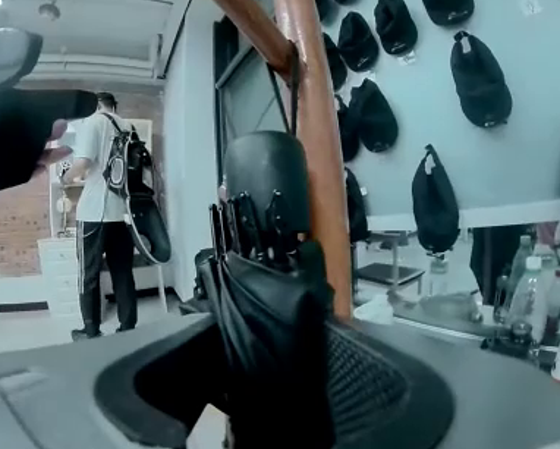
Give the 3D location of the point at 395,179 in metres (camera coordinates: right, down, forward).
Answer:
(0.373, -0.140, 0.668)

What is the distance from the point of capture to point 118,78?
187.2cm

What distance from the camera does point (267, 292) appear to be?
0.081 m

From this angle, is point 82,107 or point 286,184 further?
point 82,107

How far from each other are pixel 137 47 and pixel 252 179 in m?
3.126

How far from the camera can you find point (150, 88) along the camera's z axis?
7.226 ft

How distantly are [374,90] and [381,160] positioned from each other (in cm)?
23.0

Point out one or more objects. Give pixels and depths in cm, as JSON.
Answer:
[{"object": "peg", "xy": [239, 0], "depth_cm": 8.0}, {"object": "black folded umbrella", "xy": [269, 316], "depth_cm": 7.9}, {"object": "pole", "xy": [312, 154], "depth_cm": 12.7}]

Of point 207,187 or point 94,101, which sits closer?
point 94,101

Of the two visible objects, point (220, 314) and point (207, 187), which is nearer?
point (220, 314)

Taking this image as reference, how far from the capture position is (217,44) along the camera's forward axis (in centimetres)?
153.0

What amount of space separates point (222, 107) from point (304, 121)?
170.7 centimetres

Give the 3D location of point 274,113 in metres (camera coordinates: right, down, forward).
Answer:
(-0.023, -0.557, 1.039)

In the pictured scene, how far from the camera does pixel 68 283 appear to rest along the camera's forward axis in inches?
52.57

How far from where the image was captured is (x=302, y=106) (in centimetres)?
12.5

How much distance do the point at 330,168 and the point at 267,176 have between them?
51mm

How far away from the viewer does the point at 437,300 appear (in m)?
0.758

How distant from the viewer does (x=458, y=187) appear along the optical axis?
515 mm
